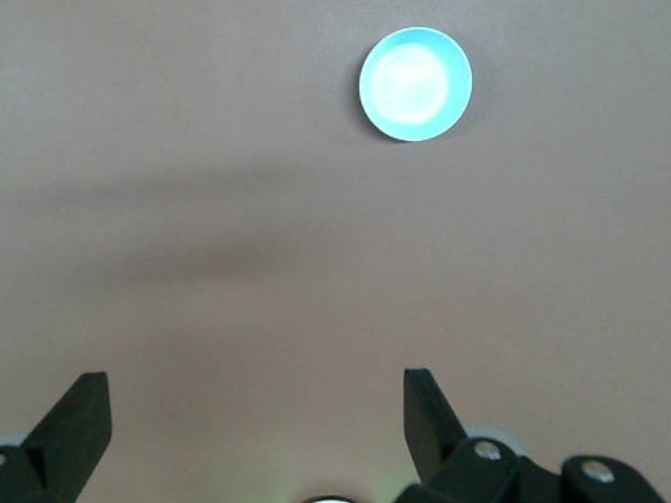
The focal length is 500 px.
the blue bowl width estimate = 5 in
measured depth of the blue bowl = 22 in
